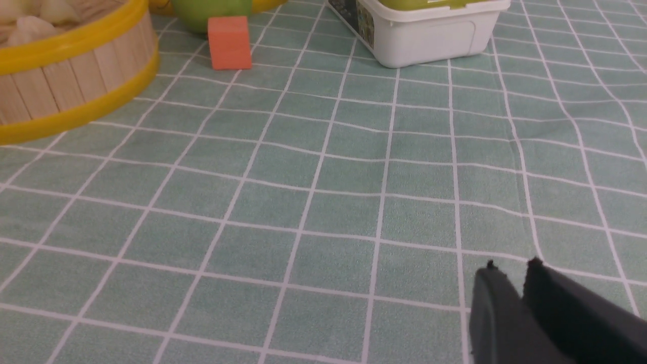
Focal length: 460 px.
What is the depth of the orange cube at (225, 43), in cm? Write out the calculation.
Actual size ≈ 3.5 cm
Opposite edges: (209, 44), (249, 42)
Size in the image = √((249 − 209)² + (44 − 42)²) = 40 px
Depth = focal length × actual size / size in the image = 460 × 3.5 / 40 = 40.2 cm
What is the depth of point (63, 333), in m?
0.225
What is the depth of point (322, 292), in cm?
24.8
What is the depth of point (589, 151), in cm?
35.2
